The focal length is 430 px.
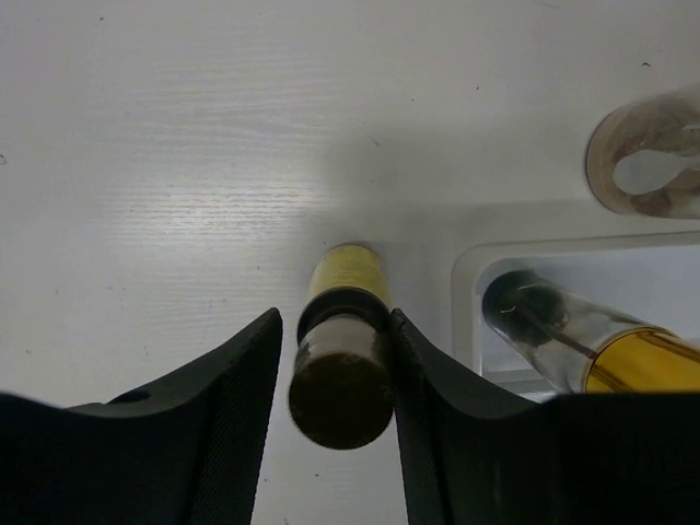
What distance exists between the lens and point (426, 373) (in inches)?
3.53

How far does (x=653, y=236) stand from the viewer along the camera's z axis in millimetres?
255

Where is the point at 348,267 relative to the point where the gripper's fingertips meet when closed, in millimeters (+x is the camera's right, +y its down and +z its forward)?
(5, -16, 46)

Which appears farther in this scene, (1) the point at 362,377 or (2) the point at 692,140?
(2) the point at 692,140

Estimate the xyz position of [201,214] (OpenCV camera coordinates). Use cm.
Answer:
(-8.6, -3.0, 24.9)

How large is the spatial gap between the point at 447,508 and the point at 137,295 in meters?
0.24

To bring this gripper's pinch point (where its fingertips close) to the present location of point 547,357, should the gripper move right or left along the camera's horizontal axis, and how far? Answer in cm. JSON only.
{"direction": "right", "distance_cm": 8.9}

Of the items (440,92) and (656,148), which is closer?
(656,148)

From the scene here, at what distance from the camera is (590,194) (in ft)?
0.83

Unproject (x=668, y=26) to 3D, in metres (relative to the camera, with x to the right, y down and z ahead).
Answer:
(0.178, -0.134, 0.237)

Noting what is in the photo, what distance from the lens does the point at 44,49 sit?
0.766 feet

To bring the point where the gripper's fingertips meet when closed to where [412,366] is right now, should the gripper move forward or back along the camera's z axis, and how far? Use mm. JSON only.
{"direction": "back", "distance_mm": 57}

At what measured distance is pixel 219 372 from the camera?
90mm

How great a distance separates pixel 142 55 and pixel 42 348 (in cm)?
18.4

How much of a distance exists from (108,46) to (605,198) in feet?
0.96

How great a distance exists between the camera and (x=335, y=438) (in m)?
0.11

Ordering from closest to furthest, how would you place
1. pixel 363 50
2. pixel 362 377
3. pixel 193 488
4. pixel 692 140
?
pixel 193 488
pixel 362 377
pixel 692 140
pixel 363 50

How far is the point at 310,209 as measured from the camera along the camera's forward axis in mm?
250

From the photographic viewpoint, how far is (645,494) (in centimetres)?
3.0

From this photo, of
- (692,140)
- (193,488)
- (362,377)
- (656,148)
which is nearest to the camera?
(193,488)

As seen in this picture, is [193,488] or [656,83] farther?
[656,83]

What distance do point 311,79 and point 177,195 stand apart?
10.1 cm

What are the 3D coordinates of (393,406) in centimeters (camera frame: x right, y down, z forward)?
(1.1, 3.5, 10.7)

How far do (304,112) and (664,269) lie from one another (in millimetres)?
235

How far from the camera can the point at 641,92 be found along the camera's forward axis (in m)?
0.24

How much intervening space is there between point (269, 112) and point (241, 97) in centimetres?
1.7

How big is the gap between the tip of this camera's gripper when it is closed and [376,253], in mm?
111
